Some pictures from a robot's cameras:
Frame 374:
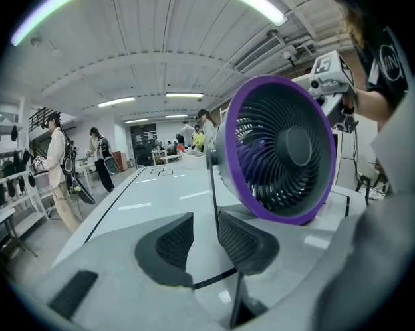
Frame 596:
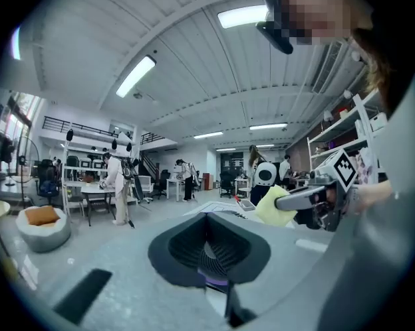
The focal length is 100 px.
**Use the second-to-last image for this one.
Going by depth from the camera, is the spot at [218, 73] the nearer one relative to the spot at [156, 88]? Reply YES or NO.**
YES

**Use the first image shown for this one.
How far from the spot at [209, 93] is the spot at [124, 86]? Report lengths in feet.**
Roughly 10.2 feet.

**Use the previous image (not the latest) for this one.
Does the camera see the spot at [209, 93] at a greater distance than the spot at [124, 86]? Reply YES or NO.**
YES

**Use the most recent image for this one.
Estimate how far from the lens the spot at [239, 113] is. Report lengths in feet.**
The camera is 9.6 feet from the spot at [239, 113].

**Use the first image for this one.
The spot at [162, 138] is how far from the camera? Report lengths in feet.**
Depth: 15.5 feet.

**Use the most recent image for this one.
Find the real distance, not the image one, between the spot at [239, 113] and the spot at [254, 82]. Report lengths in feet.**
4.2 feet

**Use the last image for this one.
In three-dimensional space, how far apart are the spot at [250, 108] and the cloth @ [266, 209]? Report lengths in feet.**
Looks like 10.5 feet.

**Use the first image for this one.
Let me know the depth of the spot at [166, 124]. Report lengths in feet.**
15.4 feet, roughly.

